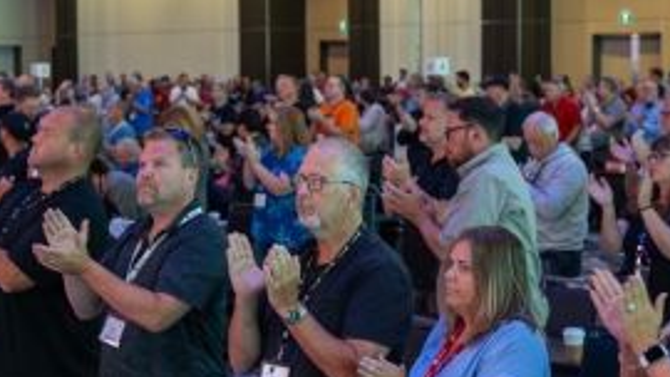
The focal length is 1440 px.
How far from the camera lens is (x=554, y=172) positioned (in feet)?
23.1

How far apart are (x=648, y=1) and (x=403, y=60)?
14.0ft

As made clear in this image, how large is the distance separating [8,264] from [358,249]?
3.97 ft

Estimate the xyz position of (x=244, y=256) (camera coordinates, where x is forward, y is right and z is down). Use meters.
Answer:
(3.48, -0.22, 0.16)

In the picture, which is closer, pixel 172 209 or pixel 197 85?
pixel 172 209

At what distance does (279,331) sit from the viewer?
14.5 ft

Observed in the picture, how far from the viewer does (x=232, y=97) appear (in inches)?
749

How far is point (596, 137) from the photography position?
1455 cm

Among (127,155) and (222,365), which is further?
(127,155)

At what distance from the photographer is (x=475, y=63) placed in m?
24.2

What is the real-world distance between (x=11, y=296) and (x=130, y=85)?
1534 cm

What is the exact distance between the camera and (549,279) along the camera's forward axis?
6110 mm

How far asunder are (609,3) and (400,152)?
1180 cm

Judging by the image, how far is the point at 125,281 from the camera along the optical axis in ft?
12.3

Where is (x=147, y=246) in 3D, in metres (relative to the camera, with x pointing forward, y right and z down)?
(3.93, -0.51, 0.16)

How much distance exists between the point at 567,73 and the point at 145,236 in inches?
821

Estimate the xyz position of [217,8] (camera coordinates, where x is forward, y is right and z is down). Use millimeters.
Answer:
(27350, -2232, -3407)

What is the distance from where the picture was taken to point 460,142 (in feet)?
18.6

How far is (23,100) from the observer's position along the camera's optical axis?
10269 millimetres

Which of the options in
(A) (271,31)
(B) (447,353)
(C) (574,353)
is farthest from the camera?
(A) (271,31)

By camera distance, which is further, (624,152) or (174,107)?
(624,152)

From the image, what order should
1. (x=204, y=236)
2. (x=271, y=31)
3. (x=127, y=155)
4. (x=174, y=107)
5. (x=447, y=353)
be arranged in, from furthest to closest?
(x=271, y=31) > (x=127, y=155) > (x=174, y=107) > (x=204, y=236) > (x=447, y=353)

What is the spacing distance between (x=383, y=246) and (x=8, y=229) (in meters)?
1.38
